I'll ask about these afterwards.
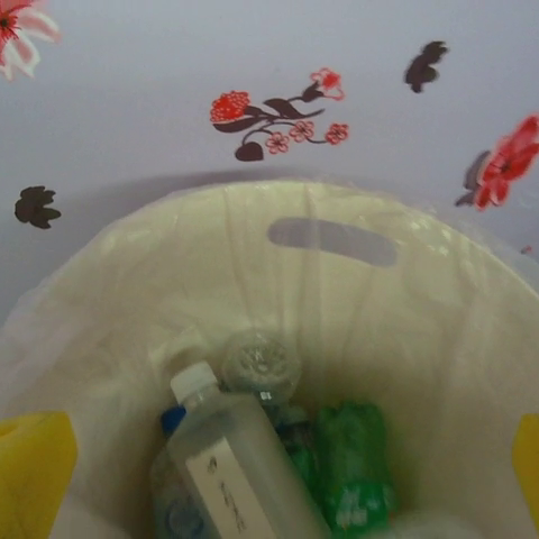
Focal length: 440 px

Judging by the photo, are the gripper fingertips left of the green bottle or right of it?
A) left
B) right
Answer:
A
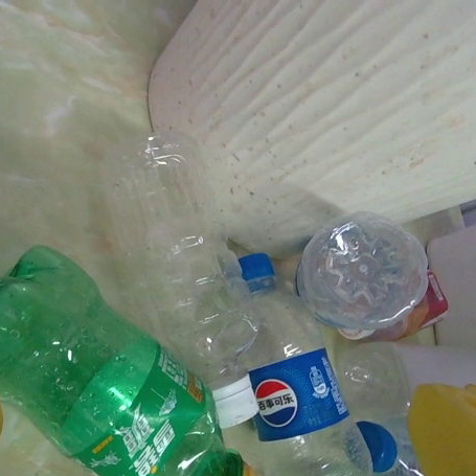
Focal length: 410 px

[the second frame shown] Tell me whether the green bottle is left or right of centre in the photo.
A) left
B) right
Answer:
A
